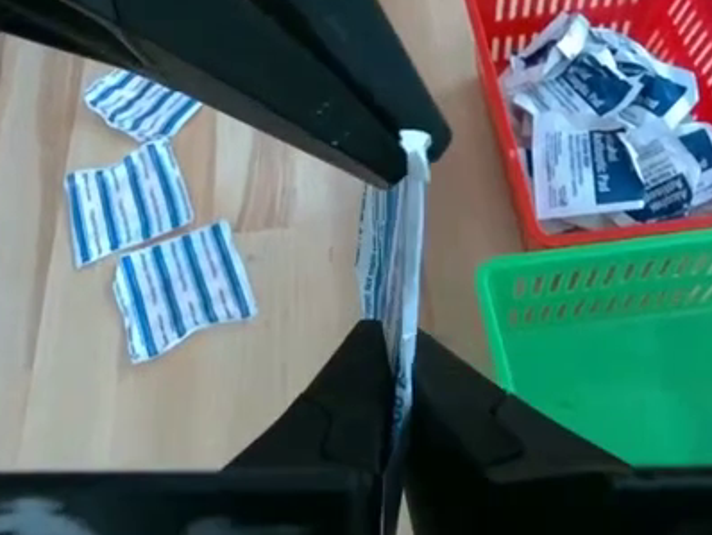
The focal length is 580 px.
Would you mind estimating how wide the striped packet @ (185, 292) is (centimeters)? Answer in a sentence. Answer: The true width of the striped packet @ (185, 292) is 6 cm.
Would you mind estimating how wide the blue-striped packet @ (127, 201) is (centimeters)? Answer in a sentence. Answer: The true width of the blue-striped packet @ (127, 201) is 6 cm.
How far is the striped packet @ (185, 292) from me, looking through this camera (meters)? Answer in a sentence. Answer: The range from the camera to the striped packet @ (185, 292) is 0.28 m.
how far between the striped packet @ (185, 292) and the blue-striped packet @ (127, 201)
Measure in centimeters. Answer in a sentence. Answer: A straight line from the striped packet @ (185, 292) to the blue-striped packet @ (127, 201) would be 7 cm long.
